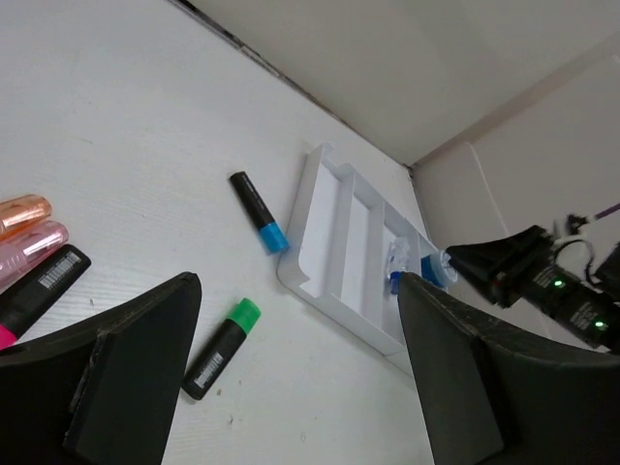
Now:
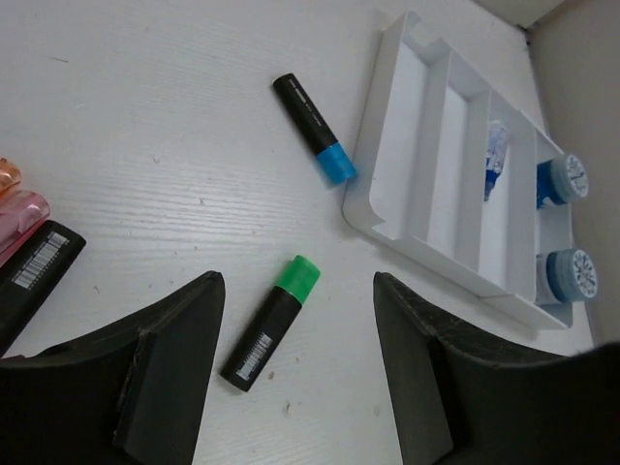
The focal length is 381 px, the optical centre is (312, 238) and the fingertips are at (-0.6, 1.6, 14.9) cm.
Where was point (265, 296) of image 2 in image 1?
[218, 327]
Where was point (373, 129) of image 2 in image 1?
[300, 216]
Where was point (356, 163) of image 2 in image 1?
[287, 238]
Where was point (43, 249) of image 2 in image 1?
[62, 262]
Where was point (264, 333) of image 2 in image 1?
[218, 352]
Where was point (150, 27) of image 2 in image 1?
[149, 129]
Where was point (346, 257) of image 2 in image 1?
[279, 307]
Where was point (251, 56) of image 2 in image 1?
[215, 157]
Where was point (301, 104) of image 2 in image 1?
[250, 192]
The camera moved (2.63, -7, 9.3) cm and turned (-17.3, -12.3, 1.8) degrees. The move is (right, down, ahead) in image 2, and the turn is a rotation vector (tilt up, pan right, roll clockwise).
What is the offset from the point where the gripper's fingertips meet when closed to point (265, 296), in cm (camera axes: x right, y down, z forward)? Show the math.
Same point in image 1: (218, 327)
Lens distortion: small
With the camera's turn undone = (218, 327) rotated by (17.3, 12.3, -1.8) degrees = (304, 211)
Disparity in y = 211 − 296 = -85 px
Pixels from centre = 211 − 238 = -27 px
Depth = (focal length × move down − pixels from centre × move ahead) / disparity = (381 × (-7) − (-27) × 9.3) / (-85) = (-2667 − (-251.1)) / (-85) = -2415.9 / (-85) = 28.4 cm
Right of the camera = (x − centre x) × depth / focal length = (265 − 312) × 28.4 / 381 = -3.5 cm
Down from the camera = (y − centre y) × depth / focal length = (296 − 238) × 28.4 / 381 = 4.3 cm
From the fingertips = (right, down, depth) − fingertips = (-3.5, 4.3, 28.4) − (-0.6, 1.6, 14.9) = (-2.9, 2.7, 13.5) cm
Between the fingers? no
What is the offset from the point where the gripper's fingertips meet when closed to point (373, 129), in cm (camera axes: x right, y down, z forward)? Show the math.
Same point in image 1: (300, 216)
Lens distortion: small
With the camera's turn undone = (300, 216) rotated by (17.3, 12.3, -1.8) degrees = (383, 92)
Disparity in y = 92 − 129 = -37 px
Pixels from centre = 92 − 238 = -146 px
Depth = (focal length × move down − pixels from centre × move ahead) / disparity = (381 × (-7) − (-146) × 9.3) / (-37) = (-2667 − (-1357.8)) / (-37) = -1309.2 / (-37) = 35.4 cm
Right of the camera = (x − centre x) × depth / focal length = (373 − 312) × 35.4 / 381 = 5.7 cm
Down from the camera = (y − centre y) × depth / focal length = (129 − 238) × 35.4 / 381 = -10.1 cm
From the fingertips = (right, down, depth) − fingertips = (5.7, -10.1, 35.4) − (-0.6, 1.6, 14.9) = (6.3, -11.7, 20.5) cm
Between the fingers? no
